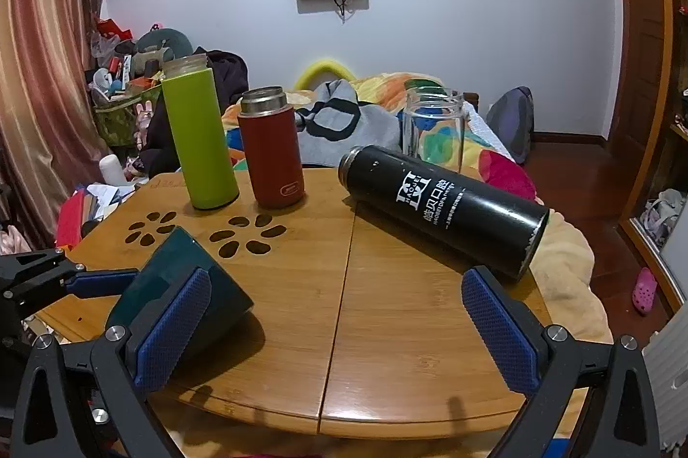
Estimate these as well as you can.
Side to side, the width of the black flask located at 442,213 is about 6 cm.
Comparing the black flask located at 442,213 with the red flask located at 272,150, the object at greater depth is the red flask.
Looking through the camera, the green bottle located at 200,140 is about 31 cm away.
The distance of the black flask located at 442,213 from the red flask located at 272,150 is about 18 cm.
